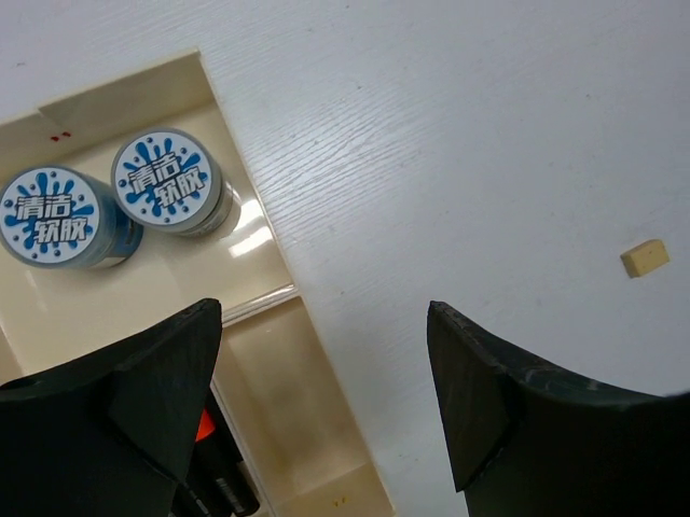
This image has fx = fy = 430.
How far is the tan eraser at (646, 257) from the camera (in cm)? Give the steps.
Real size ≈ 3.7 cm
Opposite edges: (624, 268), (665, 248)
Apparent size = √((665 - 624)² + (268 - 248)²) = 46 px
Depth = focal length × real size / apparent size = 430 × 3.7 / 46 = 34.6 cm
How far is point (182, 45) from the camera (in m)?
0.331
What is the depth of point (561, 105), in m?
0.367
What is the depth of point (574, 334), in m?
0.370
